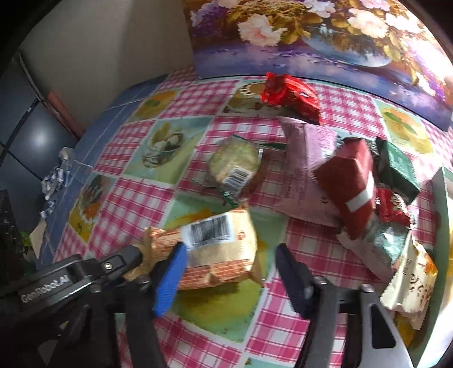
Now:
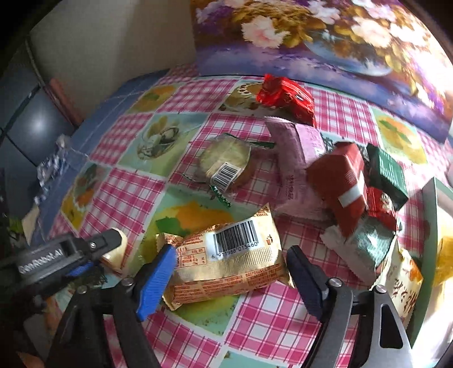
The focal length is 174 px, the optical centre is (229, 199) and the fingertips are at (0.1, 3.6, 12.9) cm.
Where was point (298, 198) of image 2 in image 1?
[311, 200]
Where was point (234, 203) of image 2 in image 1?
[247, 207]
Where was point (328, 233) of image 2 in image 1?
[343, 233]
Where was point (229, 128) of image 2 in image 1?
[235, 130]
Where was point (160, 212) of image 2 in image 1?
[171, 221]
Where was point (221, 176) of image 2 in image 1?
[232, 180]
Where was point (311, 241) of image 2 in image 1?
[327, 242]
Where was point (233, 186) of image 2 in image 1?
[245, 190]
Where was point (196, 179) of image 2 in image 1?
[207, 184]
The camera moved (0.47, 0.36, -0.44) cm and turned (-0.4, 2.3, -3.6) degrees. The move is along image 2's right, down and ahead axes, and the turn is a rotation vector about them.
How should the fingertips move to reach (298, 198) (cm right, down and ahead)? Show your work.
Match in image 1: (311, 200)
Lens distortion: small
Without the rotation = (311, 200) rotated by (0.4, -2.3, 3.6) degrees = (302, 204)
Disparity in y = 204 - 198 = 6 px, too small to triangulate
Depth by eye ≈ 12.2 cm
Right of the camera ≈ 5.1 cm
Down from the camera ≈ -0.1 cm
From the fingertips = (right, down, depth) - fingertips = (5.1, -0.1, 12.2) - (0.1, 3.6, 12.9) = (5.0, -3.7, -0.7) cm
Would the fingertips close on that exact spot? no
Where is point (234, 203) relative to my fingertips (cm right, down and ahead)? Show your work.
Match in image 1: (247, 207)
Lens distortion: small
Without the rotation = (247, 207) rotated by (0.4, -2.3, 3.6) degrees = (239, 207)
Disparity in x = 239 - 234 = 5 px, too small to triangulate
Depth by eye ≈ 16.1 cm
Right of the camera = (x - centre x) × depth / focal length = (234 - 229) × 16.1 / 174 = 0.5 cm
Down from the camera = (y - centre y) × depth / focal length = (203 - 199) × 16.1 / 174 = 0.4 cm
From the fingertips = (right, down, depth) - fingertips = (0.5, 0.4, 16.1) - (0.1, 3.6, 12.9) = (0.4, -3.2, 3.2) cm
Would the fingertips close on that exact spot? no
